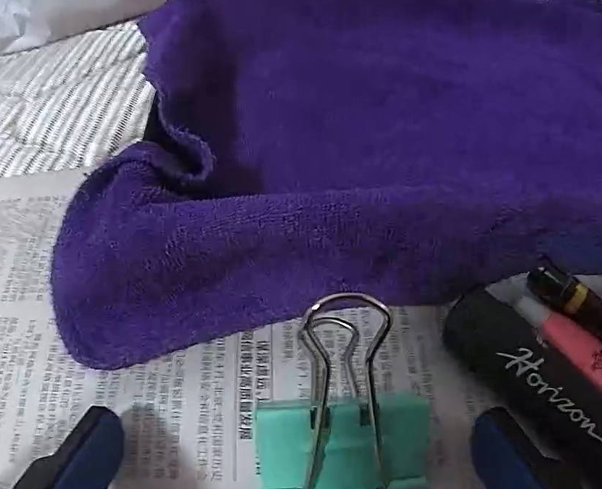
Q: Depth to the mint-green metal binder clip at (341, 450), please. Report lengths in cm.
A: I'd estimate 9.4 cm.
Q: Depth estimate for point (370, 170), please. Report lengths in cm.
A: 16.9 cm.
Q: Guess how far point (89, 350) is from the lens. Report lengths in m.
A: It's 0.117 m away.
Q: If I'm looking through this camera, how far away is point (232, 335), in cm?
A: I'd say 12.9 cm.
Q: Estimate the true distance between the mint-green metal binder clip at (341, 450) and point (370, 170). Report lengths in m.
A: approx 0.108 m
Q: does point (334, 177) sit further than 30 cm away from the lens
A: no
